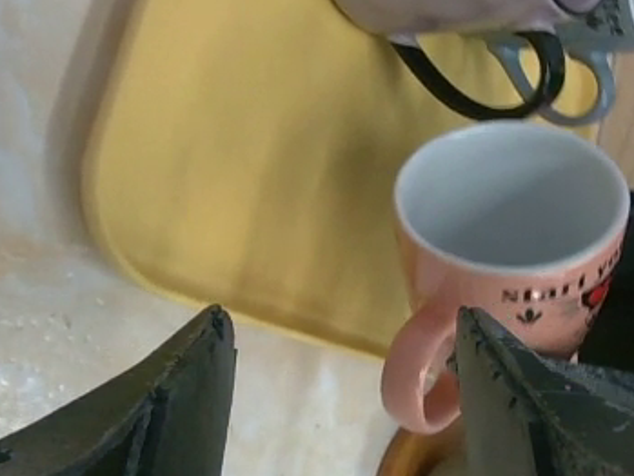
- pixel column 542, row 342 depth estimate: 8.1 inches
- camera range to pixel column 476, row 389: 4.9 inches
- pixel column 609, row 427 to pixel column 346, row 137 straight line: 8.2 inches
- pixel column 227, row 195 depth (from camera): 9.4 inches
